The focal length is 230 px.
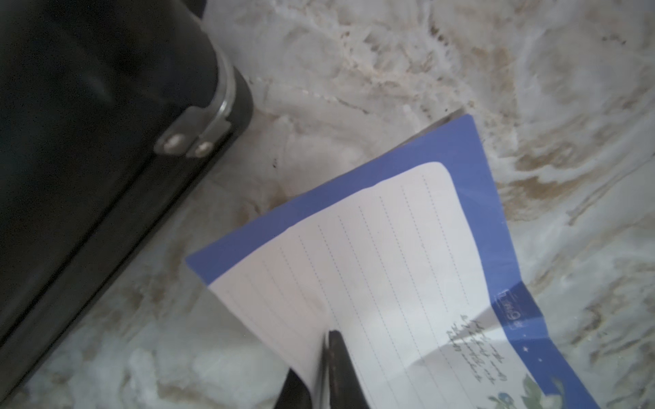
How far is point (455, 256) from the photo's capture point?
9.7cm

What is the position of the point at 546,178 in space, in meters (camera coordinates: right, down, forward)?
(0.092, -0.013, 0.095)

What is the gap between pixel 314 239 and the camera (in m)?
0.095

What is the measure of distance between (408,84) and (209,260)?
0.343 ft

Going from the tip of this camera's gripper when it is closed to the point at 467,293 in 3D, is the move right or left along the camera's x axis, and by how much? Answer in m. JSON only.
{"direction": "right", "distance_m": 0.063}

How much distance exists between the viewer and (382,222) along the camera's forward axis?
0.094 m

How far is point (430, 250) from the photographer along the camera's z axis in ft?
0.317

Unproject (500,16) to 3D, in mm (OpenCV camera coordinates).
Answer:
(66, -68, 85)

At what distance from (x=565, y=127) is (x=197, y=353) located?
0.181 meters

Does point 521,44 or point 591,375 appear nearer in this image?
point 521,44

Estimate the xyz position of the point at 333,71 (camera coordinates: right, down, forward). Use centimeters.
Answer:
(0.4, -5.1, 8.8)

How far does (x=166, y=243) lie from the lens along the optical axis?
0.316 feet

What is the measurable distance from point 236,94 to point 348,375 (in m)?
0.086

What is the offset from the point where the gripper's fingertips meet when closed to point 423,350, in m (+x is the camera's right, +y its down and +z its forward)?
(0.045, 0.008, 0.008)

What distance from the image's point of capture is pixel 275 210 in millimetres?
95

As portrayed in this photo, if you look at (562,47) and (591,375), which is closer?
(562,47)

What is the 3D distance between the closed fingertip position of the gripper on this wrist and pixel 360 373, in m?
0.026

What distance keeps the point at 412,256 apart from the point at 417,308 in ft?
0.074

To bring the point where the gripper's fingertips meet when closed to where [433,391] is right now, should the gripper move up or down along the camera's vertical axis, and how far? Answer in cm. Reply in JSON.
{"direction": "down", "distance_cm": 2.7}

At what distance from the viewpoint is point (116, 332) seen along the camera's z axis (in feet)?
0.337

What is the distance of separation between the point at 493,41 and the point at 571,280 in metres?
0.101

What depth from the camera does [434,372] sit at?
10.5cm

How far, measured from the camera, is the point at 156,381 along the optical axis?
107 millimetres

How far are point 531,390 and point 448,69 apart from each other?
137 mm
